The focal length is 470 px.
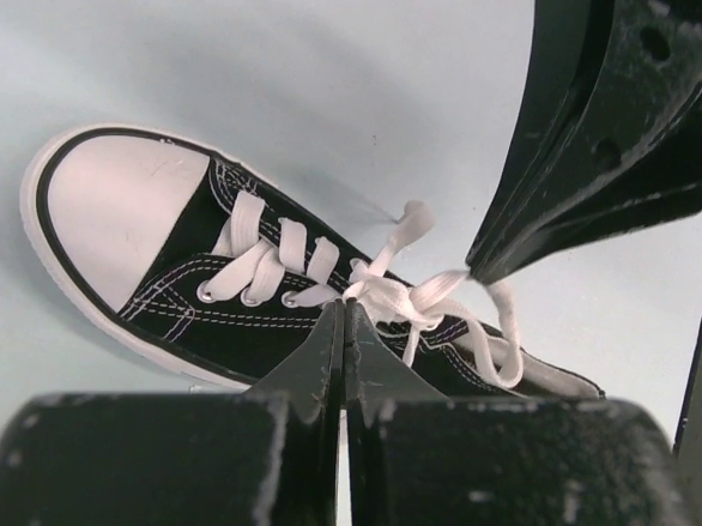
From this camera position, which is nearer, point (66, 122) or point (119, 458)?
point (119, 458)

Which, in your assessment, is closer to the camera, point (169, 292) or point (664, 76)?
point (664, 76)

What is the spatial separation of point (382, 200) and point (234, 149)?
0.083 meters

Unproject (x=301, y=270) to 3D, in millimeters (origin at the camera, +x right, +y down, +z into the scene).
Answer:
(-19, 3, 180)

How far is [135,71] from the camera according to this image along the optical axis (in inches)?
8.53

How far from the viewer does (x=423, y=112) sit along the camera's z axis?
0.892 ft

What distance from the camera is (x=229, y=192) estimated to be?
0.596ft

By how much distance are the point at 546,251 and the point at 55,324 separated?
20.0cm

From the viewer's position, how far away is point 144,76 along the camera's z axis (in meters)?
0.218

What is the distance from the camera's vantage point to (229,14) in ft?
0.771

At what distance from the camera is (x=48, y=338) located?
19.4 cm

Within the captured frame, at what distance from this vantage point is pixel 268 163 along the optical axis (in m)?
0.236

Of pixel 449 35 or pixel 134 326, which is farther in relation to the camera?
pixel 449 35

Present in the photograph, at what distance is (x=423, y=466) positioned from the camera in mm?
32

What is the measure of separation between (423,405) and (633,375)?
0.340m

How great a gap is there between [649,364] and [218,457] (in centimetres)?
36.3

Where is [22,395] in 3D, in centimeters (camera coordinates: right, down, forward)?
(-13.5, 5.4, 18.9)
